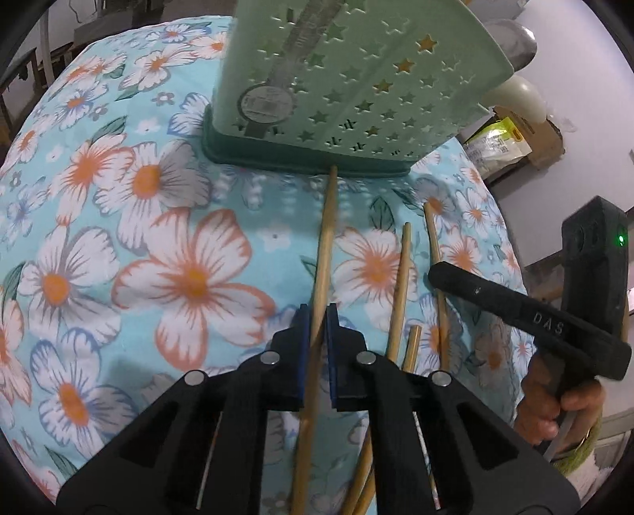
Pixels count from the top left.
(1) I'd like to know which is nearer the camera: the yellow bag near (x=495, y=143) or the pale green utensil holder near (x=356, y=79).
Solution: pale green utensil holder
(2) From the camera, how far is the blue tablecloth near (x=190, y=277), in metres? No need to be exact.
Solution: 0.10
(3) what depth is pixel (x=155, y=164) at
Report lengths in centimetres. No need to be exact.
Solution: 10
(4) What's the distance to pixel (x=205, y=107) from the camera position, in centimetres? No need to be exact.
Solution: 13
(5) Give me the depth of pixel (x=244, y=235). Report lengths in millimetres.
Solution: 117
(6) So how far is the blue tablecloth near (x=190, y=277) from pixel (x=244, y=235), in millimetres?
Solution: 34
